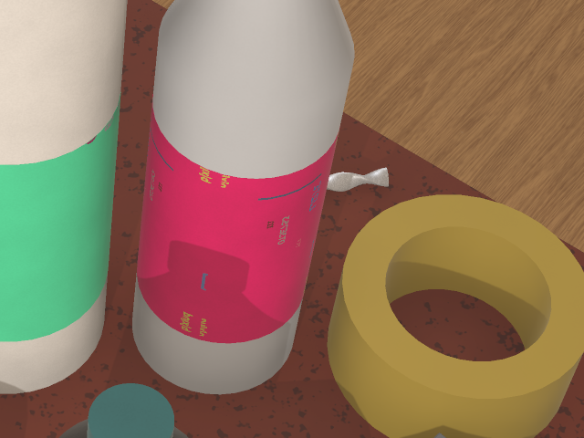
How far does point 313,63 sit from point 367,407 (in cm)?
20.0

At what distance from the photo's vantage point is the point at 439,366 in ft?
2.479

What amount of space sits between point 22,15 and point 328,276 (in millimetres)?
283

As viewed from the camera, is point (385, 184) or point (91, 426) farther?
point (385, 184)

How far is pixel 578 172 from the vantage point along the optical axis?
1.953 metres

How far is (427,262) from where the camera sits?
0.825 meters

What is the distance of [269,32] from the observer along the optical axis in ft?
2.076

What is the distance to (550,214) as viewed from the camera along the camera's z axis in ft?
6.256

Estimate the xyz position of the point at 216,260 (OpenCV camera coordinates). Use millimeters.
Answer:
(-31, 17, 715)

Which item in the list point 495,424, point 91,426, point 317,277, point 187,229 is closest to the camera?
point 91,426

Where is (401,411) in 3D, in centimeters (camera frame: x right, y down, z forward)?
(4.8, 8.5, 76.8)

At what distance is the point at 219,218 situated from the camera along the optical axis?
0.695 m

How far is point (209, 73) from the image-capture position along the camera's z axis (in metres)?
0.644

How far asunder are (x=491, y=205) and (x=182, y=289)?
0.166 m

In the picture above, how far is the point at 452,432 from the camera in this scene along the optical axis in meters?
0.769

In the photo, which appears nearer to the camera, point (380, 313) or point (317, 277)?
point (380, 313)

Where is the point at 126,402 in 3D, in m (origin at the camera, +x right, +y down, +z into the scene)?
(-0.058, 0.064, 0.610)

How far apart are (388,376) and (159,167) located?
0.143 metres

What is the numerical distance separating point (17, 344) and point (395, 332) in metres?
0.164

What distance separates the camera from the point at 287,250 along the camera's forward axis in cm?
72.1

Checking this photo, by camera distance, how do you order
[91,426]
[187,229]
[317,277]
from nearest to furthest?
[91,426] < [187,229] < [317,277]

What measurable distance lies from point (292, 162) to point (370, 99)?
1.318 meters

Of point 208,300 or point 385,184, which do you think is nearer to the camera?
point 208,300
